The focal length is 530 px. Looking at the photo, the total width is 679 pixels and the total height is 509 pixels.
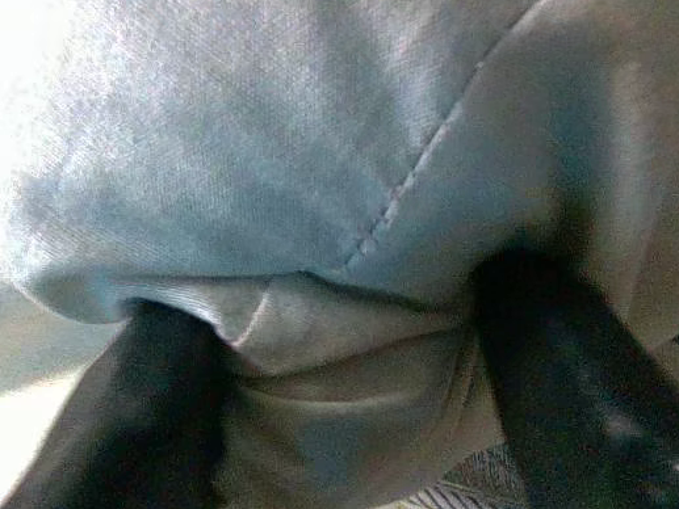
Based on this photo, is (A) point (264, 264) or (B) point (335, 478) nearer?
(A) point (264, 264)

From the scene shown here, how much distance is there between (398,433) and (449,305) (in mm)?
23

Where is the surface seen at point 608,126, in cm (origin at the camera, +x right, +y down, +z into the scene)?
(3.2, -1.5, 6.5)

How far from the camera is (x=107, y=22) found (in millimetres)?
56

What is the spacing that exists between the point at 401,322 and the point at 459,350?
1.9 centimetres

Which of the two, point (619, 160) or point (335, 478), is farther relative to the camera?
point (335, 478)

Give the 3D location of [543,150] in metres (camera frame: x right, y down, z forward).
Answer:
(0.025, -0.013, 0.066)

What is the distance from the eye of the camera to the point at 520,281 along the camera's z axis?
7.7cm

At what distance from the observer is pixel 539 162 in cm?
6.7

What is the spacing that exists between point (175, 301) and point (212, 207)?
0.052ft

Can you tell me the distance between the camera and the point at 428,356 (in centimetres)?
8.7

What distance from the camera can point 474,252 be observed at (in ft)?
0.249

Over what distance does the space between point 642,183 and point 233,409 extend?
0.066m

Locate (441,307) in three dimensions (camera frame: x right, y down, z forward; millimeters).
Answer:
(16, 8, 84)

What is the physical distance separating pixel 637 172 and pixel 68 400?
0.248ft

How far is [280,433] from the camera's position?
0.084 metres

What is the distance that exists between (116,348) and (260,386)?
2.3cm

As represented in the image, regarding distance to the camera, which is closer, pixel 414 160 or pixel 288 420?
pixel 414 160

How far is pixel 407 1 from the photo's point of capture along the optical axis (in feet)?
0.177

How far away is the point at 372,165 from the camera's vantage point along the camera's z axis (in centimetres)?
6.1

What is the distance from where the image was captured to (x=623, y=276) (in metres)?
0.083
